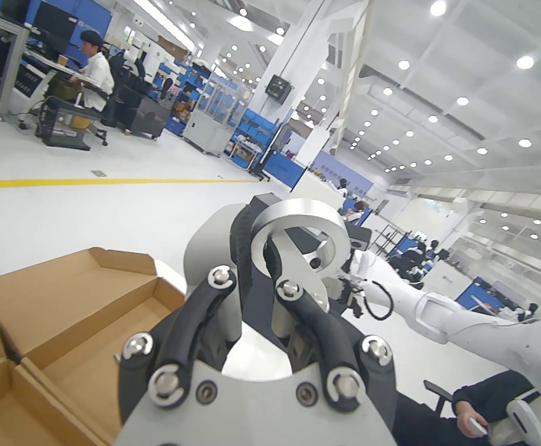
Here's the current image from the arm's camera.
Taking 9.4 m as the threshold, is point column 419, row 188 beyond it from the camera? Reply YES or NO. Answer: NO
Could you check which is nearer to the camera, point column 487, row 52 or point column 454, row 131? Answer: point column 487, row 52
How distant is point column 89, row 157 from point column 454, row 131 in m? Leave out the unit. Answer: 8.6
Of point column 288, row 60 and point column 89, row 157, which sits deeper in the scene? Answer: point column 288, row 60
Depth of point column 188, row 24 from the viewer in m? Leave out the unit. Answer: 6.4
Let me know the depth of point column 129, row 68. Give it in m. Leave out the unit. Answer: 3.6
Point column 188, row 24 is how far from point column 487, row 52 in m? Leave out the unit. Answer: 7.3
